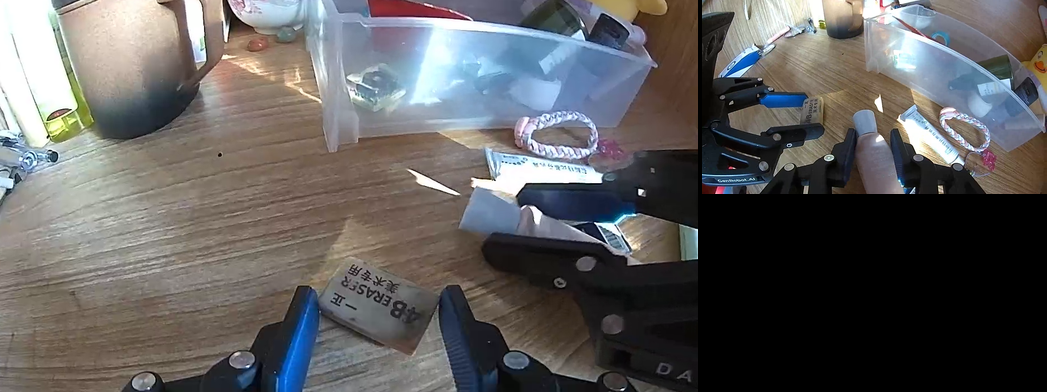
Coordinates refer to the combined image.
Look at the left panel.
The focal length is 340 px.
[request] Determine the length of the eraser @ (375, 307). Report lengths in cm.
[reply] 3.9 centimetres
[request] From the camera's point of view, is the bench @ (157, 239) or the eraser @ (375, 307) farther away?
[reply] The bench
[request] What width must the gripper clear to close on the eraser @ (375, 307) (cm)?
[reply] 2.5 centimetres
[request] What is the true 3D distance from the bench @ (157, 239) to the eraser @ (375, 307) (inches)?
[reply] 4.3 inches
